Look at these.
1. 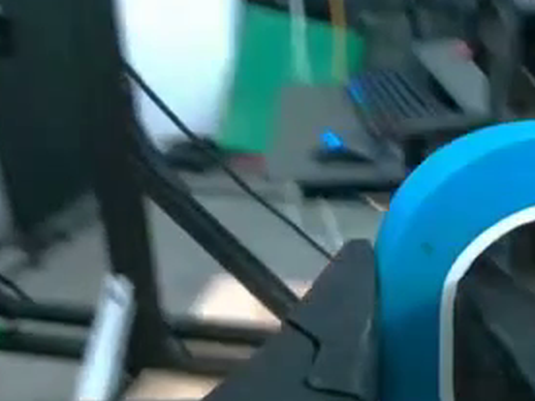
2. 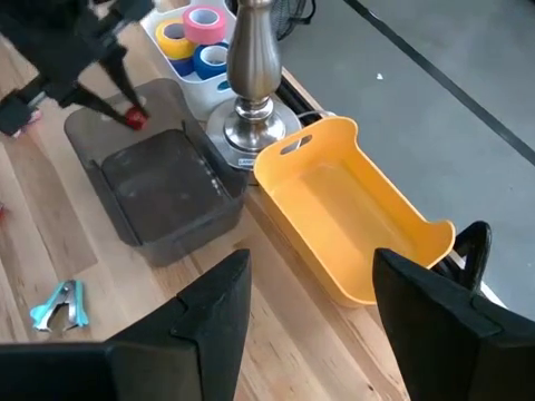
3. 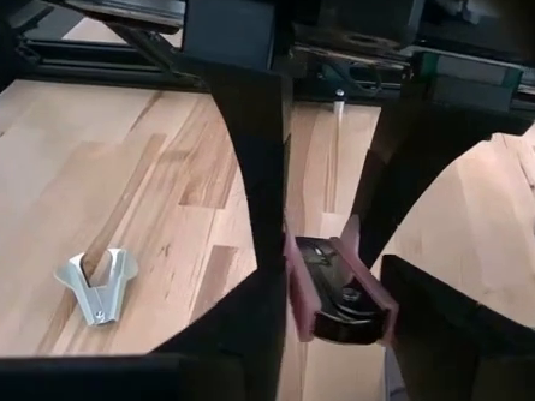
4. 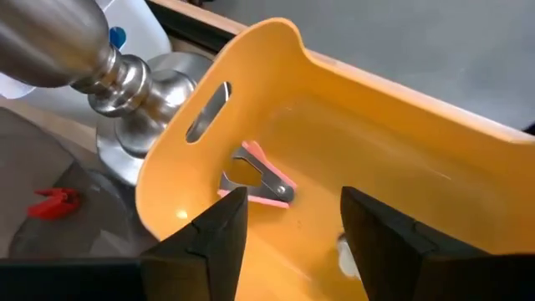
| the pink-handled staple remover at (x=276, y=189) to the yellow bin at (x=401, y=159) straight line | 0.1 m |
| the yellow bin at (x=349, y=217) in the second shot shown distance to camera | 0.4 m |
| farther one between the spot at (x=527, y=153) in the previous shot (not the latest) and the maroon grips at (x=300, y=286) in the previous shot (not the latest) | the spot at (x=527, y=153) in the previous shot (not the latest) |
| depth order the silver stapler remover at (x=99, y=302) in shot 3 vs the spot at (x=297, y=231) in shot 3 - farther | the spot at (x=297, y=231) in shot 3 |
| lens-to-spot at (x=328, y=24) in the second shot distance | 2.0 m |
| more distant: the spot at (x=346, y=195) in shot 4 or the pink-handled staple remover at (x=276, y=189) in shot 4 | the pink-handled staple remover at (x=276, y=189) in shot 4 |
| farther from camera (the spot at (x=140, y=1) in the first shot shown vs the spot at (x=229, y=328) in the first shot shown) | the spot at (x=140, y=1) in the first shot shown |
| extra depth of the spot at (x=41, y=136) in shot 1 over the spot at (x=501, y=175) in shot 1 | 2.9 m |
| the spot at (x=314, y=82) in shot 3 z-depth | 0.5 m |
